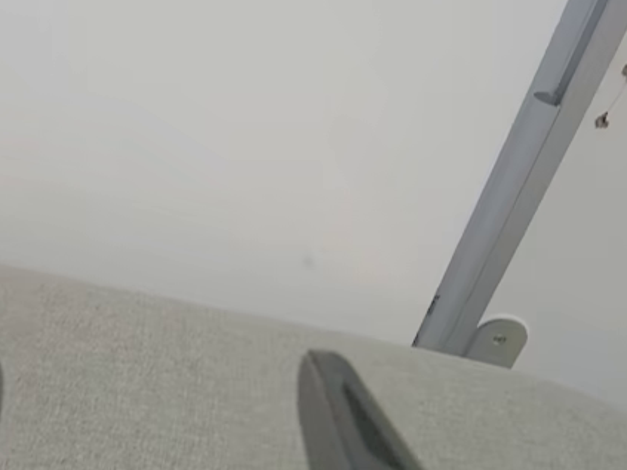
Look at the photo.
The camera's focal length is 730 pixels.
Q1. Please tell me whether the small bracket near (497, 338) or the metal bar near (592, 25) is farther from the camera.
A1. the small bracket

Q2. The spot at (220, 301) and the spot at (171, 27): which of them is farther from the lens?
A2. the spot at (220, 301)

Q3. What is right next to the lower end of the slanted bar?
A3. A small rounded tab with a screw in it is next to the bar's lower end.

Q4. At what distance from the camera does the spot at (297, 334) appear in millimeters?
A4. 411 millimetres

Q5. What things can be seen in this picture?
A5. There is a white wall, a grey fabric-like surface, a slanted grey bar, a small rounded tab with a screw, some small brownish bits at the right edge, and a gripper finger.

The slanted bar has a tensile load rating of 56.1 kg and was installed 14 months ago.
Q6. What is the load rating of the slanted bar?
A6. 56.1 kg

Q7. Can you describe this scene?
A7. A light grey, fabric-like surface fills the lower part of the view, with a plain white wall behind it. A grey metal bar slants up toward the top right, with a small rounded tab near its lower end. A blurry dark grey gripper finger pokes in from the bottom.

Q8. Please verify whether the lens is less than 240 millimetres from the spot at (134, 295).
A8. no

